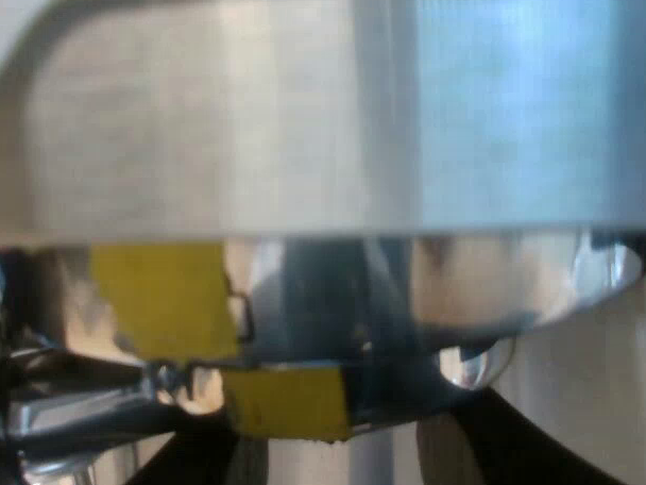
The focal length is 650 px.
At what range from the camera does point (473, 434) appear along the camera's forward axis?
0.266 feet

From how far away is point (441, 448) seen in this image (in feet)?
0.313

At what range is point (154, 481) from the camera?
0.076 m

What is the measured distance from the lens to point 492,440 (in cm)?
7.9

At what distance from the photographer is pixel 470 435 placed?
8.1 centimetres

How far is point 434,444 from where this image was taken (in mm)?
100

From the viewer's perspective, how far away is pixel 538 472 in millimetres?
71

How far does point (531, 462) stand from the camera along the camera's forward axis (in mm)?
73
